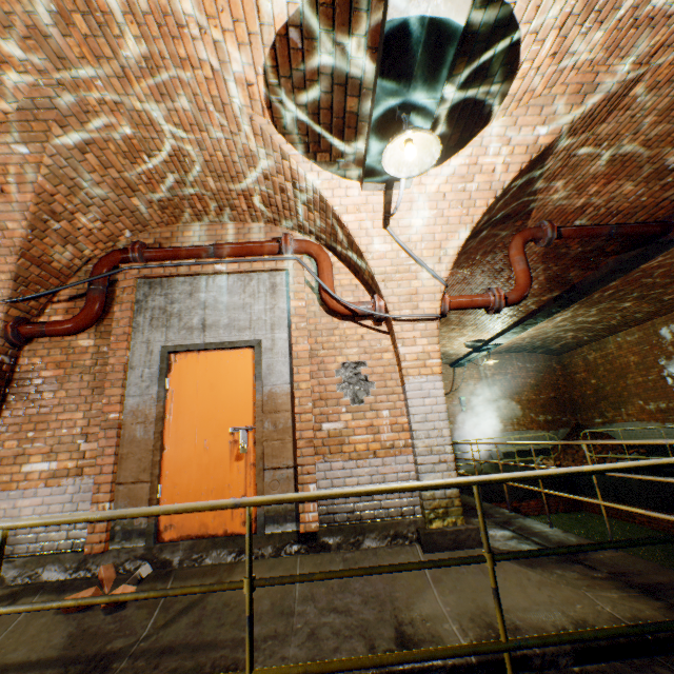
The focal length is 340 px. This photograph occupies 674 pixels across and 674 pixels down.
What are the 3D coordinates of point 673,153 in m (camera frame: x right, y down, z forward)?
(4.21, -2.30, 4.21)

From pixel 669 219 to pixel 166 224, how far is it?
7.40m

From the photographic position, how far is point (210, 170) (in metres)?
3.99

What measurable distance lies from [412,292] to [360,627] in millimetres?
3384

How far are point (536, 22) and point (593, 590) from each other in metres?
4.78

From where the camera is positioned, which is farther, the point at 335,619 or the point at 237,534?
the point at 237,534

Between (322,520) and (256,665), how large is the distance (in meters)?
1.49

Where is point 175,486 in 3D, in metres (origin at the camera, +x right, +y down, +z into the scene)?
(-1.82, 1.68, 3.80)

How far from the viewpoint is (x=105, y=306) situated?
4.46 m

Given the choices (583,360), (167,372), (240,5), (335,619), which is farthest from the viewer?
(583,360)

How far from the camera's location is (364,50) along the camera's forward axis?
8.61 feet

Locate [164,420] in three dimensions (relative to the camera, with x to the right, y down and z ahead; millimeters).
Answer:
(-2054, 999, 4020)

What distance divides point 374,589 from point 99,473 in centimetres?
314

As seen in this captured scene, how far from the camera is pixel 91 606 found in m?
3.08

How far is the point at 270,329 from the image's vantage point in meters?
4.37

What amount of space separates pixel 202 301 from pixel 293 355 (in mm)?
1440

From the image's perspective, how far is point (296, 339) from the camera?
167 inches

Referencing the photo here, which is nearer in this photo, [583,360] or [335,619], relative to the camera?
[335,619]

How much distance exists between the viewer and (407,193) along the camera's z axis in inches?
155

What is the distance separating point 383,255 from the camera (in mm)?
4195

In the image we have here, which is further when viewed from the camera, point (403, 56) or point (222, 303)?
point (222, 303)

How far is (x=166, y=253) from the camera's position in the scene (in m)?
4.57

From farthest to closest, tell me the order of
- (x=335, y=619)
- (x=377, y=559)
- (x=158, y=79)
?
1. (x=377, y=559)
2. (x=158, y=79)
3. (x=335, y=619)
